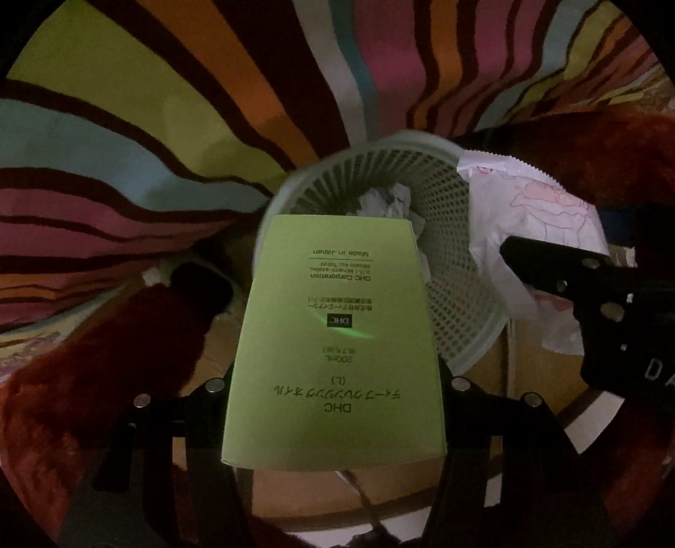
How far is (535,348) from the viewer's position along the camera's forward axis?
478 mm

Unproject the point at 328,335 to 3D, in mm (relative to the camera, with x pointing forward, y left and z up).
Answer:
(85, 3, -20)

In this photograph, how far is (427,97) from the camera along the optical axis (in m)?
0.123

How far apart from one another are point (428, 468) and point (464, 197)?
747 millimetres

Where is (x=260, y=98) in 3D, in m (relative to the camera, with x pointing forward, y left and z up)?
(0.084, 0.031, 0.071)

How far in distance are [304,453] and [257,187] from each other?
17.2 cm

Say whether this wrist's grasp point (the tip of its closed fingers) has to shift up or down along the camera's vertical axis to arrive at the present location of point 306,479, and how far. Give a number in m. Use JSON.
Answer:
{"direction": "down", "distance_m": 0.542}

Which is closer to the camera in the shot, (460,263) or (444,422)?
(444,422)

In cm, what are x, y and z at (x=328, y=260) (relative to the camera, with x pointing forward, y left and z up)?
(10.5, 0.3, 0.6)

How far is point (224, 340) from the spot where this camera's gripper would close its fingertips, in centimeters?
41.9

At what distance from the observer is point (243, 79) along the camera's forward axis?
69mm

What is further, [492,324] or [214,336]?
[214,336]

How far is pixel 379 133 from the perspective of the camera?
16.0 centimetres

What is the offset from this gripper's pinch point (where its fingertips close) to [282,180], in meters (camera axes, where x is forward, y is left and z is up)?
(0.056, 0.042, 0.107)

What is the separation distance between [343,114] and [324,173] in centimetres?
8.0

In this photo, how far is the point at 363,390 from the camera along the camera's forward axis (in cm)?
7.3

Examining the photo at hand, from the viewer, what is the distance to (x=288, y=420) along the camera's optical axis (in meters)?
0.065

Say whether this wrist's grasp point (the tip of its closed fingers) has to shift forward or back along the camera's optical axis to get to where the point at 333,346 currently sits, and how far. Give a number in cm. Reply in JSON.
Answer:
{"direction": "back", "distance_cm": 4.8}

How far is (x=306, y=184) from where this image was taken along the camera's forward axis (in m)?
0.196

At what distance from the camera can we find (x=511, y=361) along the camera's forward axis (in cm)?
47.7

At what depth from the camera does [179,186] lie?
118 mm

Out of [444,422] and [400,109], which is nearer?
[444,422]

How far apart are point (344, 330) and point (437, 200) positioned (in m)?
0.253

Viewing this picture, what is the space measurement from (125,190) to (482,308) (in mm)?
314

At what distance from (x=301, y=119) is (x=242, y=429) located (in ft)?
0.433

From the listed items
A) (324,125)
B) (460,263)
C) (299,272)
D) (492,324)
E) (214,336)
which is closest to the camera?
(299,272)

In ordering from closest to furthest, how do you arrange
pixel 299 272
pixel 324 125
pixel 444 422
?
pixel 444 422 < pixel 299 272 < pixel 324 125
